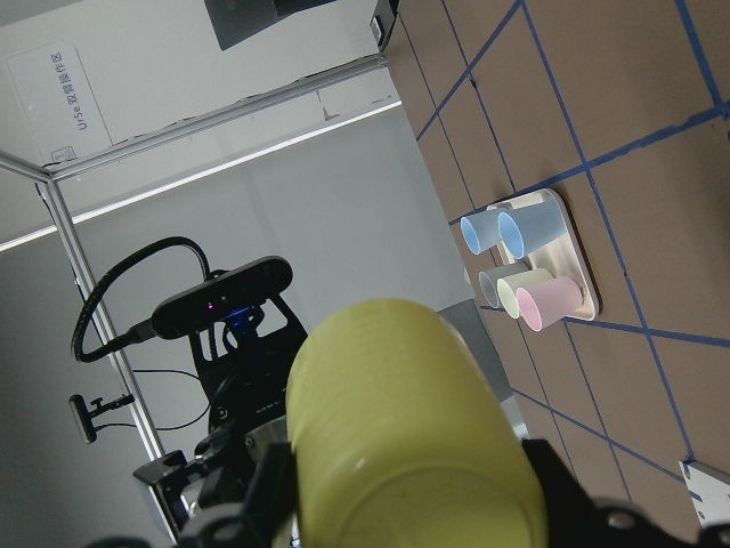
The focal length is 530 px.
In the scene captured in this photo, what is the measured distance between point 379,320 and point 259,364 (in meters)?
0.144

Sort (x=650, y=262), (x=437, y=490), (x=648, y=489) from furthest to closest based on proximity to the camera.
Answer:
(x=648, y=489)
(x=650, y=262)
(x=437, y=490)

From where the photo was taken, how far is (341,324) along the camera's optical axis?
0.173 meters

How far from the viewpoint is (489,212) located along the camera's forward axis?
993 millimetres

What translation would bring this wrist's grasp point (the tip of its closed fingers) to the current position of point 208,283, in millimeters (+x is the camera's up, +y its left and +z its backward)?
(52, 105, -150)

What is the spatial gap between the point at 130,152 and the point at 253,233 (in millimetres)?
1309

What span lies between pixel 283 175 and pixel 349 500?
2.689 m

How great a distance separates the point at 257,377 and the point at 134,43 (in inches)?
114.25

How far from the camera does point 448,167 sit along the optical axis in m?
1.240

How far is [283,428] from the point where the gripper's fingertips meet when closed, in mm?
112

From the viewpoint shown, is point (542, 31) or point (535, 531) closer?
point (535, 531)

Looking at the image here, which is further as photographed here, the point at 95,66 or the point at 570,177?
the point at 95,66

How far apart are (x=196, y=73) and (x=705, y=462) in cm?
271.4

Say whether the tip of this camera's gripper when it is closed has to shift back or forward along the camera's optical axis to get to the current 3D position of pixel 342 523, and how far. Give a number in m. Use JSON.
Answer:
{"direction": "back", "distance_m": 0.040}

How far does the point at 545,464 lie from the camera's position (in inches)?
5.29

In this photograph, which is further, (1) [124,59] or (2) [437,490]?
(1) [124,59]

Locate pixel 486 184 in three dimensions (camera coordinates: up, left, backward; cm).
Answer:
(17.9, -23.8, -106.0)

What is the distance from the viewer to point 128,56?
267.4 cm

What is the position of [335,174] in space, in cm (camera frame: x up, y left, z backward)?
(51.5, 16.2, -273.4)

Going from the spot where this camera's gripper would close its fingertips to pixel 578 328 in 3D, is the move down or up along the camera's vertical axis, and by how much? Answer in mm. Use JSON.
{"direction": "down", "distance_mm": 36}

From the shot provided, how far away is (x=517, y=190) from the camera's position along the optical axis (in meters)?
0.940

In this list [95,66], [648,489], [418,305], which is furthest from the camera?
[95,66]

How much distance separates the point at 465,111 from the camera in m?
1.022

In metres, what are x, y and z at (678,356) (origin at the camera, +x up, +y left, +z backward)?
(-0.105, -0.396, -0.674)

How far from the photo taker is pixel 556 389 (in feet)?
3.687

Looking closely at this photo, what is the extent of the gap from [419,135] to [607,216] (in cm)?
73.5

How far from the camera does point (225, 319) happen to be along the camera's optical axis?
0.313 meters
